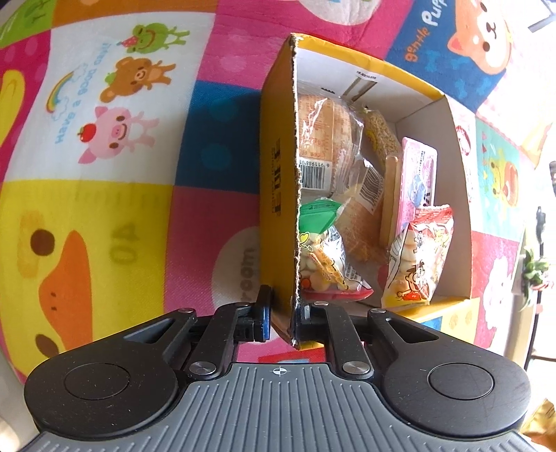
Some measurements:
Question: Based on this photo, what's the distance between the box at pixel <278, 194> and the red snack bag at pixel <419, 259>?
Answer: 3.9 in.

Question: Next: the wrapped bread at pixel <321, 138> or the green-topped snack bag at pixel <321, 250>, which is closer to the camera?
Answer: The green-topped snack bag.

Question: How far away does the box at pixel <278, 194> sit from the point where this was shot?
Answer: 5.3 in.

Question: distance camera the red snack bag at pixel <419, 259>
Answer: 5.8 in.

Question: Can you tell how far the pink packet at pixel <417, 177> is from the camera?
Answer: 6.3 in.

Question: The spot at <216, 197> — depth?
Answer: 7.4 in.

